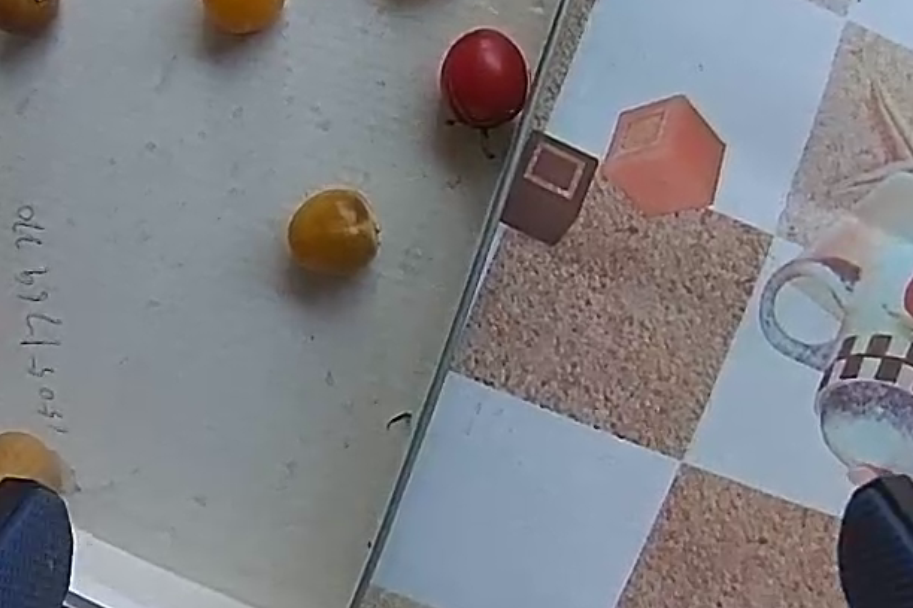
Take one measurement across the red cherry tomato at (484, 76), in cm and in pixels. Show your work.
Actual span ≈ 2.4 cm
Edge pixels: (484, 29), (484, 127)
Span in pixels = 127 - 29 = 98 px
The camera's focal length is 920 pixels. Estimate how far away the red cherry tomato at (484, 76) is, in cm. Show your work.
Distance = focal length * actual span / span in pixels = 920 * 2.4 / 98 = 22.5 cm
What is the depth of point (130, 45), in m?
0.237
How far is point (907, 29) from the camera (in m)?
0.228
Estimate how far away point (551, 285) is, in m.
0.232
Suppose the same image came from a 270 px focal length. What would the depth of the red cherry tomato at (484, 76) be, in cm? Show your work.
Distance = focal length * actual span / span in pixels = 270 * 2.4 / 98 = 6.6 cm
